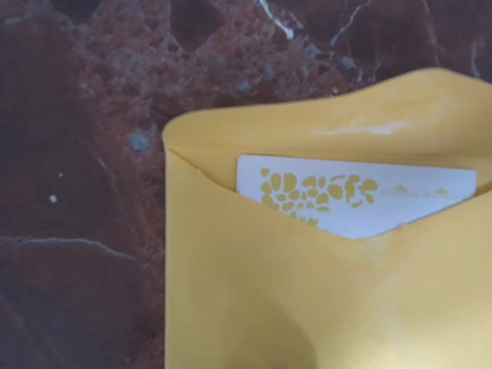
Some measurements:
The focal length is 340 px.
Pulling a blind down over this picture from the top, which disappears first: the yellow envelope or the white patterned card at pixel x=357, y=197?
(A) the white patterned card (B) the yellow envelope
A
In a 1x2 grid whose cells are indexed by decreasing x, which cell contains the yellow envelope, column 1 or column 0?
(A) column 0 (B) column 1
A
